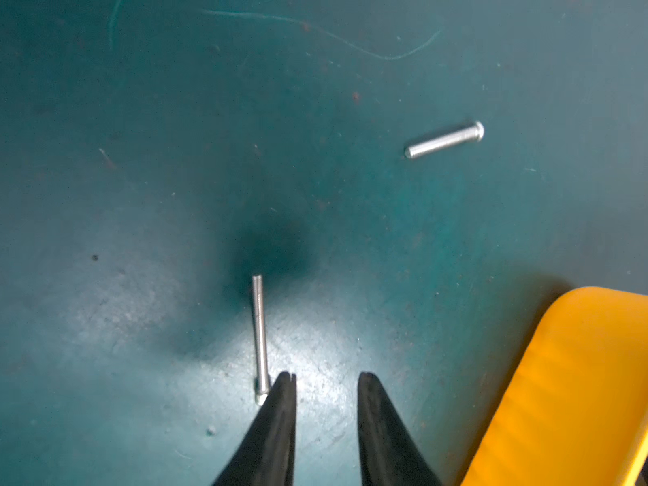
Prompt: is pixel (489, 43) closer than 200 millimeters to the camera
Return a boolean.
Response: true

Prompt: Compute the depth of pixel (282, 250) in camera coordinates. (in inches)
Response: 4.7 inches

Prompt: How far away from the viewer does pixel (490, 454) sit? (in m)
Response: 0.159 meters

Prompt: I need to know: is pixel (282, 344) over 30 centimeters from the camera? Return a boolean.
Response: false

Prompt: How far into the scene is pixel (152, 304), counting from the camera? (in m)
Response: 0.109 meters

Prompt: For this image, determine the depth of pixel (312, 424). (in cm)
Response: 13.7 centimeters

